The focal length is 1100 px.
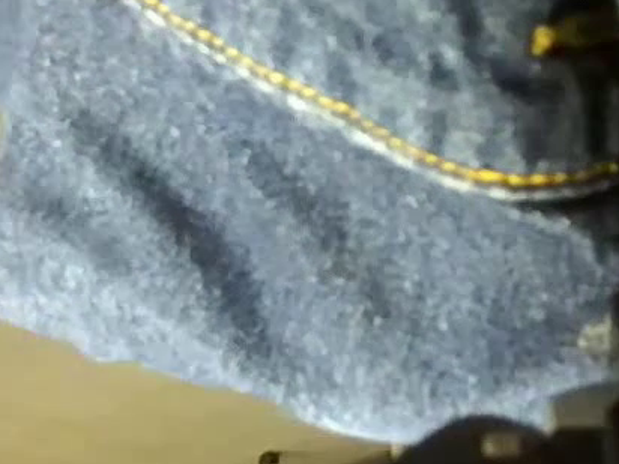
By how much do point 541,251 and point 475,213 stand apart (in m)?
0.010

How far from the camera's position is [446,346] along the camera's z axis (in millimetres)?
154

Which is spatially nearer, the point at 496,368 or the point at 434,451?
the point at 434,451

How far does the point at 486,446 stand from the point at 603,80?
50mm

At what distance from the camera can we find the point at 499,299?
0.489 ft

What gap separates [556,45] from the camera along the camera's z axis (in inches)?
5.32

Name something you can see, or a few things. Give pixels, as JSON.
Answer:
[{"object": "blue denim jacket", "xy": [319, 59]}]

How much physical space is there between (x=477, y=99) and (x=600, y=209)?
0.022 meters

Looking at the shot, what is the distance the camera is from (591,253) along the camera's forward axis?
0.466ft

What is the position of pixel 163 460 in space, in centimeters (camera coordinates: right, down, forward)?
(-48.6, 77.8, 387.7)

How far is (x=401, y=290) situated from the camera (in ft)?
0.510

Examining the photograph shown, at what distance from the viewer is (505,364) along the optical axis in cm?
15.2

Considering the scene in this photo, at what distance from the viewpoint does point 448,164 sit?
0.145 meters

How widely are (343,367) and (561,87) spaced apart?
54 mm

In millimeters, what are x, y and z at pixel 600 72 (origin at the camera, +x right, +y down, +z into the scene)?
(37, -20, 135)

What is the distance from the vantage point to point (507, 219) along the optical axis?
144 millimetres
